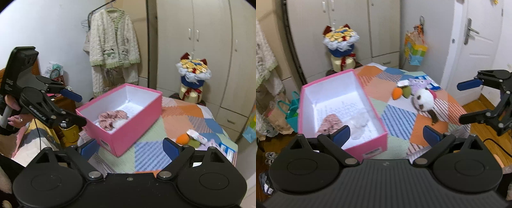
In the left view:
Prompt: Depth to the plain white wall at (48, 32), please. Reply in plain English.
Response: The camera is 95.7 centimetres from the plain white wall at (48, 32).

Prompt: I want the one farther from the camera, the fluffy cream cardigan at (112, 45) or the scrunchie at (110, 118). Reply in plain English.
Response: The fluffy cream cardigan is the farther one.

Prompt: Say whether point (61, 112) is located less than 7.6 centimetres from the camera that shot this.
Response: No

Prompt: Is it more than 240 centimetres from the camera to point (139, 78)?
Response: No

